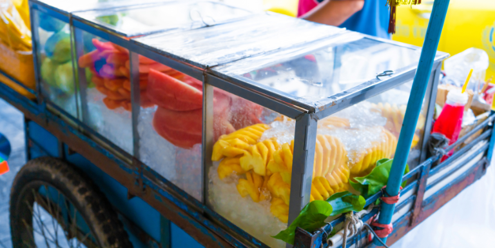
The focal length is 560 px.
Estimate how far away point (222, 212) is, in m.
1.283
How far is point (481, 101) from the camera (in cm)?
158.1
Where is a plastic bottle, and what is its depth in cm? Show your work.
Location: (451, 118)
Edge pixels: (441, 161), (457, 90)
Size in pixels = √((457 - 441)² + (161 - 90)²) = 73 px
Real size ≈ 18.3 cm
Depth = focal length · real size / size in pixels = 560 · 18.3 / 73 = 140.4 cm
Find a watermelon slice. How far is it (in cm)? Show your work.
Location: (173, 92)
Edge pixels: (148, 82), (202, 104)
Size in pixels = √((202 - 148)² + (104 - 82)²) = 58 px
Real size ≈ 13.8 cm
Depth = focal length · real size / size in pixels = 560 · 13.8 / 58 = 133.2 cm
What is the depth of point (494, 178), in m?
1.620
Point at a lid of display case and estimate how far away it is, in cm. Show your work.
Location: (327, 70)
Edge pixels: (214, 73), (446, 54)
Size in pixels = √((446 - 214)² + (73 - 54)²) = 233 px
Real size ≈ 51.0 cm
Depth = focal length · real size / size in pixels = 560 · 51.0 / 233 = 122.6 cm
